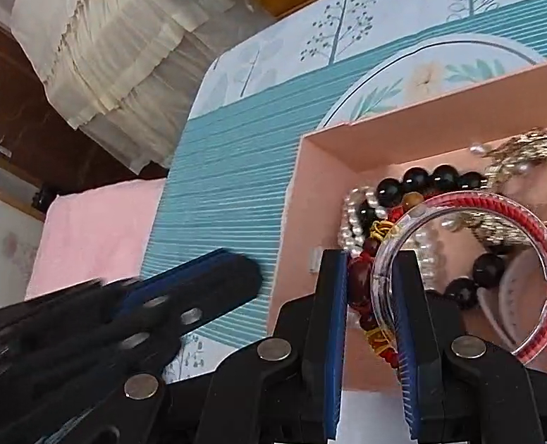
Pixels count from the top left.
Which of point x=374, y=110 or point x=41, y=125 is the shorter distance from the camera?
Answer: point x=374, y=110
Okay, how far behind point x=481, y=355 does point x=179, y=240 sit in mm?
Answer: 346
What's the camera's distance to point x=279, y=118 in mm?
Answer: 358
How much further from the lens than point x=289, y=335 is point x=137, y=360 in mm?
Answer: 33
